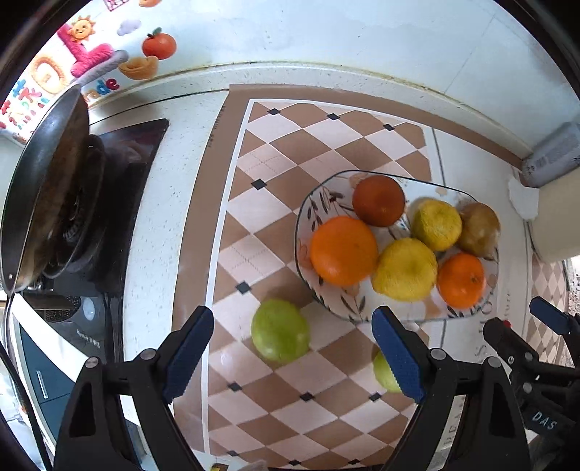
<question>farther from camera: the point at (x=257, y=367) or the point at (x=264, y=190)?</question>
<answer>point at (x=264, y=190)</answer>
<question>farther from camera: the point at (x=232, y=322) or the point at (x=223, y=149)?</question>
<answer>point at (x=223, y=149)</answer>
<question>How far from the point at (x=264, y=190) is the point at (x=271, y=162) (centimetres)?</question>
<answer>4</answer>
<question>So how far away from us is the point at (x=271, y=162) in this picture (centimetres)?</question>
<answer>26</answer>
<question>distance from the point at (x=223, y=149) to the point at (x=257, y=367) (centimetres)?</question>
<answer>27</answer>
<question>Depth reading at the point at (x=183, y=422) (centimetres)?</question>
<answer>20</answer>
<question>I need to know: is the point at (x=113, y=342) over 10 centimeters from the camera? Reply YES or NO.</question>
<answer>YES</answer>
